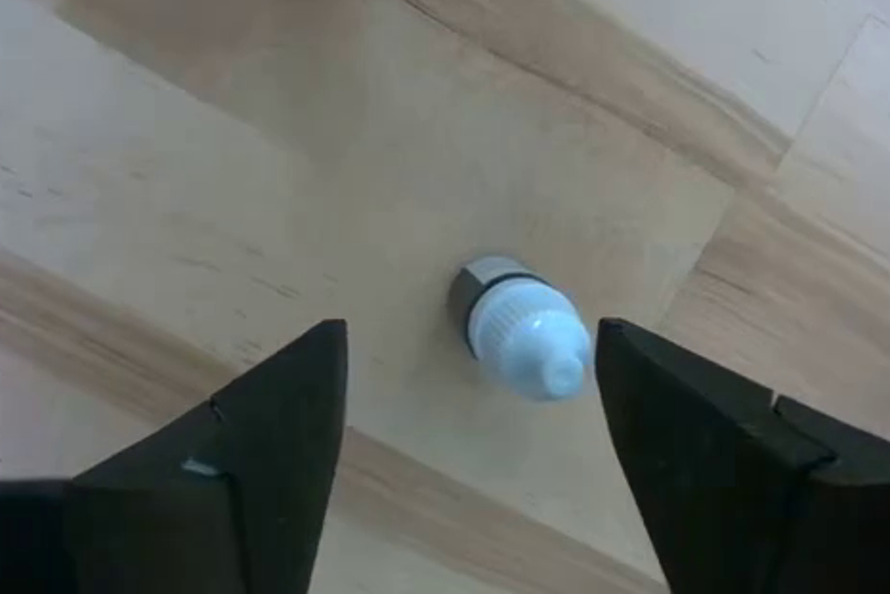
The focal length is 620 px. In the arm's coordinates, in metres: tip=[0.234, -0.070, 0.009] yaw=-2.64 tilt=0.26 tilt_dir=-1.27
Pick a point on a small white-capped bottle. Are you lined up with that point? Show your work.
Small white-capped bottle: at (518, 325)
Spot straight below the gripper: (488, 357)
Error right in the image ~ 0.003 m
Error up in the image ~ 0.009 m
Image right, in the arm's axes = (cos(yaw), sin(yaw)) = (cos(-2.64), sin(-2.64)) = (-0.877, -0.481)
Image up, in the arm's axes = (-sin(yaw), cos(yaw)) = (0.481, -0.877)
Move = error right * image right + error up * image up = 0.003 * (-0.877, -0.481) + 0.009 * (0.481, -0.877) = (0.002, -0.009) m
Goal = tip + move = (0.234, -0.070) + (0.002, -0.009) = (0.236, -0.079) m
Distance to move = sqrt(0.002**2 + (-0.009)**2) = 0.009 m
Lined up (within 0.02 m)? 0.009 < 0.02, so yes
